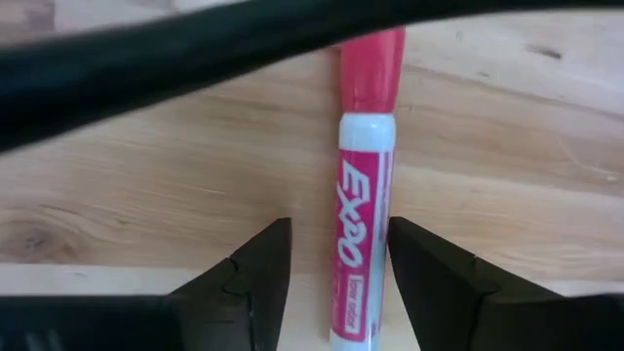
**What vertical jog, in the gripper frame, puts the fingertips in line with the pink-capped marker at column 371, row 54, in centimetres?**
Move 5.8cm up.

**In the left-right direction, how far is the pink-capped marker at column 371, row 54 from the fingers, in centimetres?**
About 0.7cm to the right, I think.

